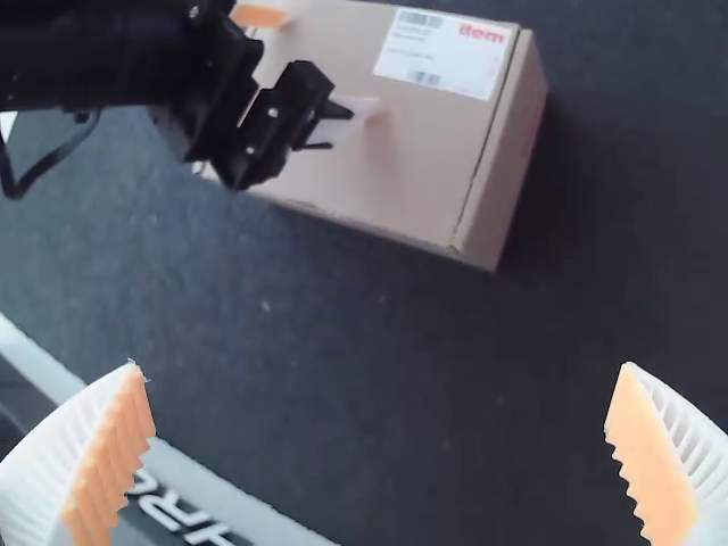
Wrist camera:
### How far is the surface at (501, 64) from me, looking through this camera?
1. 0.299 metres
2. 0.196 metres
1.

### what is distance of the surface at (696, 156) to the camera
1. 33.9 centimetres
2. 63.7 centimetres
1.

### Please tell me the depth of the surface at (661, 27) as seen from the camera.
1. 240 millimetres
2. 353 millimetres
2.

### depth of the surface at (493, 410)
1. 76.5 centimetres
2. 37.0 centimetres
2.

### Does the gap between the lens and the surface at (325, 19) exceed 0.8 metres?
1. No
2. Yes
1.

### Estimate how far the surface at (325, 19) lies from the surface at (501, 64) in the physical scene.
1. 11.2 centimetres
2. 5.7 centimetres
1.

